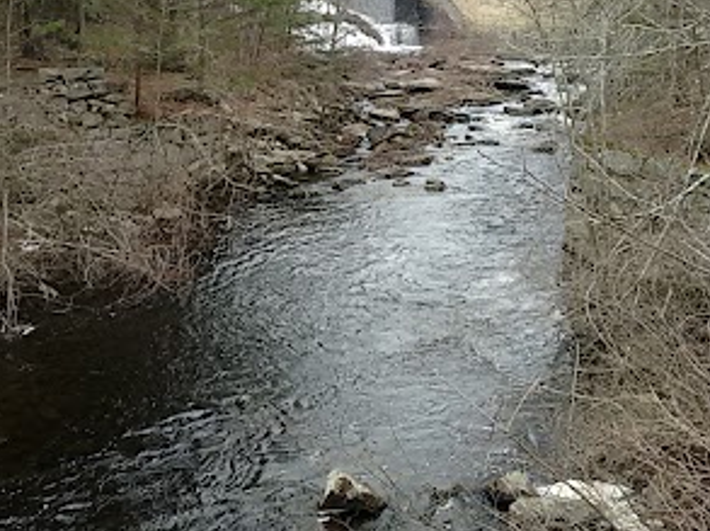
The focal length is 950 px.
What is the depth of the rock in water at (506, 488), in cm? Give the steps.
Opposite edges: (490, 503), (530, 477)
Actual span ≈ 33.6 cm
Apparent span = √((530 - 490)² + (503 - 477)²) = 48 px
Distance from the camera = focal length × actual span / apparent span = 950 × 33.6 / 48 = 665.0 cm
